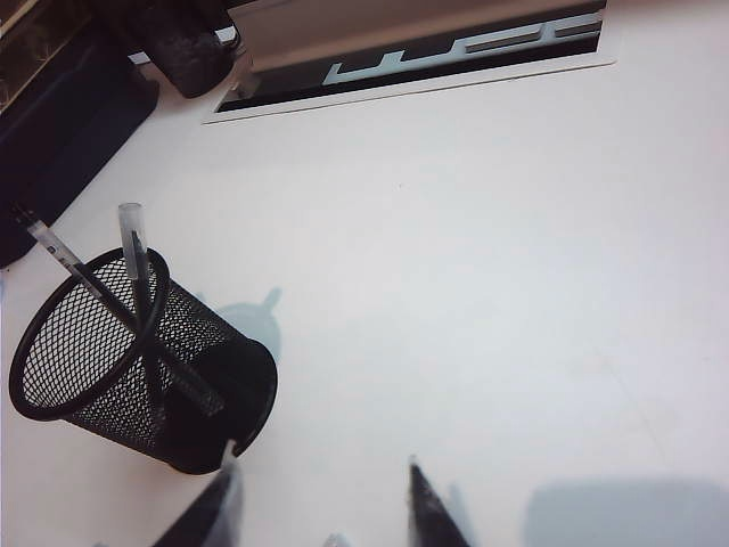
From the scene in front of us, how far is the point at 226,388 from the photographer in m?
0.274

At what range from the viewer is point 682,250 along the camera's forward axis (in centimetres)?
24.5

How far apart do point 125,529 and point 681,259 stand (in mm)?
319

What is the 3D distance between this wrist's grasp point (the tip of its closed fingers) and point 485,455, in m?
0.151

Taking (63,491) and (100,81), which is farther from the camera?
(100,81)

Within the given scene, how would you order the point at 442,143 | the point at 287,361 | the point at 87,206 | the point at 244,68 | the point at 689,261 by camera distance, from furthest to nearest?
1. the point at 244,68
2. the point at 87,206
3. the point at 442,143
4. the point at 287,361
5. the point at 689,261

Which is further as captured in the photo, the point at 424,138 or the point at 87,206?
the point at 87,206

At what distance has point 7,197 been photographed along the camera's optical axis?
0.513 metres

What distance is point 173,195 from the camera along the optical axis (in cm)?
48.1

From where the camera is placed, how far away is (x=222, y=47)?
1.923 ft

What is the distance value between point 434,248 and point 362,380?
0.089 metres

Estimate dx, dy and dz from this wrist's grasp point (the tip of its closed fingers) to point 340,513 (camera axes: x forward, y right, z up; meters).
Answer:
(0.145, -0.006, -0.075)

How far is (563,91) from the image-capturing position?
341 mm

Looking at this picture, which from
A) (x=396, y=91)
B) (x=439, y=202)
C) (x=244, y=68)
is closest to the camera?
(x=439, y=202)

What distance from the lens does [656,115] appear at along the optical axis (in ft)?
0.974

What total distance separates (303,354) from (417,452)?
3.72 inches

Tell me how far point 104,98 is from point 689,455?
613 mm

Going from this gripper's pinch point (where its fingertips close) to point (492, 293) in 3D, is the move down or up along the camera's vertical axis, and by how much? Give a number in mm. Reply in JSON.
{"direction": "up", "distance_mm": 26}

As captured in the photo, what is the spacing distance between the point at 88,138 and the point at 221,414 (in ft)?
1.400

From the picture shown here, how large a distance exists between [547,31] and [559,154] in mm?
134

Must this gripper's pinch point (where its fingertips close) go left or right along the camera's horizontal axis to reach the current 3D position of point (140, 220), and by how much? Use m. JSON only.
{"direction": "left", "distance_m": 0.096}

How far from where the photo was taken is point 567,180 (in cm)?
29.7

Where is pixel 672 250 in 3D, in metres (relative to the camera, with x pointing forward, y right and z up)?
(0.247, 0.143, 0.010)

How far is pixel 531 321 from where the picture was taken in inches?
10.07

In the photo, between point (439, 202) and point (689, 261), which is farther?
point (439, 202)

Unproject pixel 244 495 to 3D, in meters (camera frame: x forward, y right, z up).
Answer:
(0.267, -0.065, -0.115)

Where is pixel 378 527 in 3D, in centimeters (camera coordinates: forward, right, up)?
(23.0, 0.3, -11.3)
